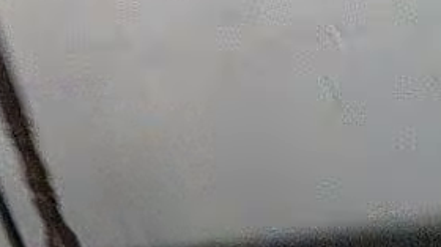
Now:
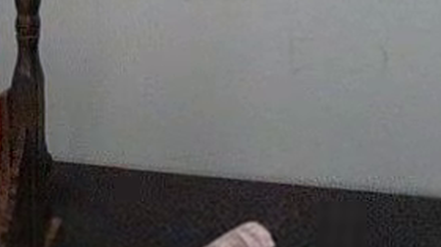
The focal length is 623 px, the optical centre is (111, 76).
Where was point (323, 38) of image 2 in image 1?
[365, 83]
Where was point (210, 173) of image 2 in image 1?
[289, 234]
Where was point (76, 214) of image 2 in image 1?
out of view
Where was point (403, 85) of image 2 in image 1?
out of view
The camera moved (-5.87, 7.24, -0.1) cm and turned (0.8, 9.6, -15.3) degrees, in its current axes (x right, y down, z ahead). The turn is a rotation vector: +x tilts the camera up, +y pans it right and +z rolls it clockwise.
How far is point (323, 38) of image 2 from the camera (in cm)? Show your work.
Match in image 1: (365, 83)
Lens distortion: small
With the camera's turn undone = (365, 83) rotated by (-0.8, -9.6, 15.3) degrees = (240, 141)
Parallax in y = 141 - 38 = 103 px
Pixels from centre = 141 - 76 = 65 px
Depth = (focal length * move down - pixels from centre * move ahead) / parallax = (623 * 7.24 - 65 * (-0.1)) / 103 = (4510.52 - (-6.5)) / 103 = 4517.02 / 103 = 43.9 cm
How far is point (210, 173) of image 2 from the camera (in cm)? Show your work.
Match in image 1: (289, 234)
Lens distortion: small
With the camera's turn undone = (289, 234) rotated by (-0.8, -9.6, 15.3) degrees = (135, 266)
Parallax in y = 266 - 173 = 93 px
Pixels from centre = 266 - 76 = 190 px
Depth = (focal length * move down - pixels from centre * move ahead) / parallax = (623 * 7.24 - 190 * (-0.1)) / 93 = (4510.52 - (-19)) / 93 = 4529.52 / 93 = 48.7 cm
